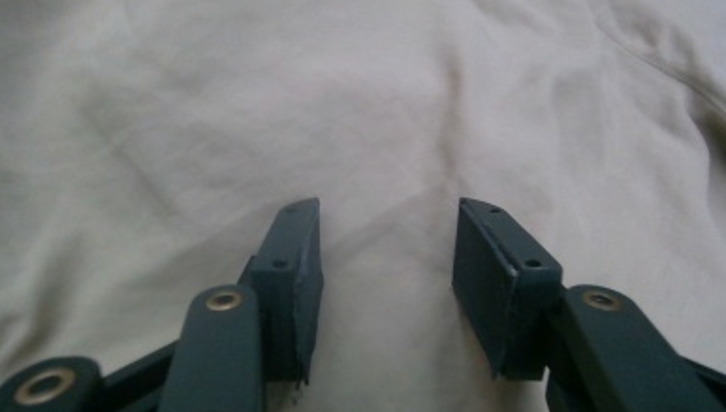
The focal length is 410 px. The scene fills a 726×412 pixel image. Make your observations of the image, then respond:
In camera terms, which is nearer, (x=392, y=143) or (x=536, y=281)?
(x=536, y=281)

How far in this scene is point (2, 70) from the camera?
11.6 cm

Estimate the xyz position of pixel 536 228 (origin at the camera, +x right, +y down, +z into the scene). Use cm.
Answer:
(5.6, 0.7, 13.3)

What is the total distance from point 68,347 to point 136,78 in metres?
0.080

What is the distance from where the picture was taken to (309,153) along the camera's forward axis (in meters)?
0.131

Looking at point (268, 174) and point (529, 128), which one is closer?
point (268, 174)

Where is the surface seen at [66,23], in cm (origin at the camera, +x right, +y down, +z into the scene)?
(-9.6, -5.9, 12.7)

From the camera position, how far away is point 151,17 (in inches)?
5.19

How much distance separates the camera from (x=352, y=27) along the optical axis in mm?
156

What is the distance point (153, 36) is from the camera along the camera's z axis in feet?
0.426

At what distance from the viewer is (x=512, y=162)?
0.141 metres

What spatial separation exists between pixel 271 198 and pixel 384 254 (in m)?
0.039

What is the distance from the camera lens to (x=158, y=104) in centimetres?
12.2

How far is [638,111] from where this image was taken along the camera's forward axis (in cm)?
19.2

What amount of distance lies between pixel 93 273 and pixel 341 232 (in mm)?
65

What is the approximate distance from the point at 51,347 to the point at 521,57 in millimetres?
196

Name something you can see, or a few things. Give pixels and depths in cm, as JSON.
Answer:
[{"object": "shorts", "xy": [234, 102], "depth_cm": 13.1}]

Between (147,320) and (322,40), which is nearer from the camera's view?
(147,320)
